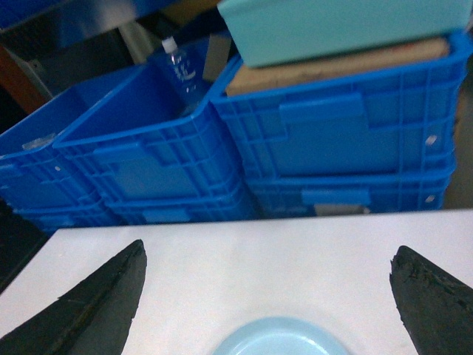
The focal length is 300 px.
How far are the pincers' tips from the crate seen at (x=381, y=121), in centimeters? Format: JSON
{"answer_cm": 33.8}
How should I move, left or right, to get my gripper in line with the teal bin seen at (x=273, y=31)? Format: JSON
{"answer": "right"}
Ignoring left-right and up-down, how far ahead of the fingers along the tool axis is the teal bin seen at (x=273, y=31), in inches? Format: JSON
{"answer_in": 15.5}
